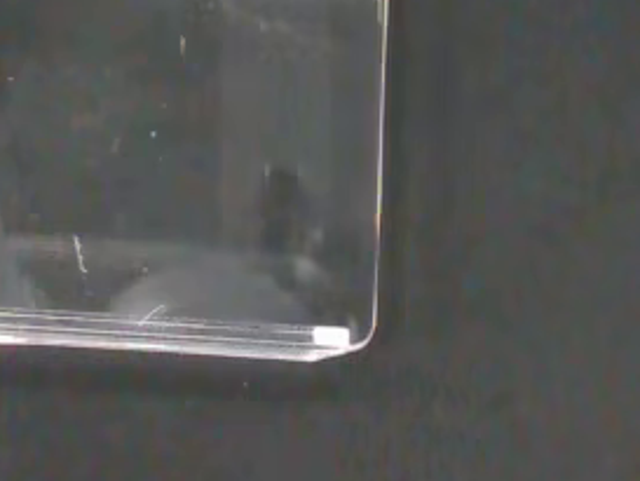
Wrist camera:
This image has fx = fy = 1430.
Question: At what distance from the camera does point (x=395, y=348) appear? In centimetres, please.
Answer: Approximately 29.4 centimetres.

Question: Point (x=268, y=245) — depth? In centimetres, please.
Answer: It's roughly 29.9 centimetres from the lens.

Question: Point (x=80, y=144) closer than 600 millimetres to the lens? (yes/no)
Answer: Yes

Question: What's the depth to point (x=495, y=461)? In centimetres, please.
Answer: Roughly 28.6 centimetres from the viewpoint.

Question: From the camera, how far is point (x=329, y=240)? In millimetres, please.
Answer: It's roughly 300 millimetres from the lens.

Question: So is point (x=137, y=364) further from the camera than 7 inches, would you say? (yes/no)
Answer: Yes

